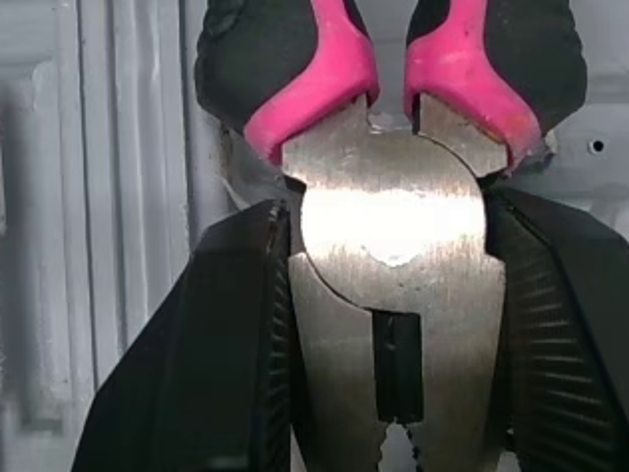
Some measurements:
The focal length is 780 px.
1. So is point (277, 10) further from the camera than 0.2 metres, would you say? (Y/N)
N
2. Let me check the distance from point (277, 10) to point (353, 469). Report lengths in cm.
5.2
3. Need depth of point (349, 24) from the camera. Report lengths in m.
0.089
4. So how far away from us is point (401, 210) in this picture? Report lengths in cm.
8.7
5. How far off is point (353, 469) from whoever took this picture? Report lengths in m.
0.089
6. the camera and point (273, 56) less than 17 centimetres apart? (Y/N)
Y
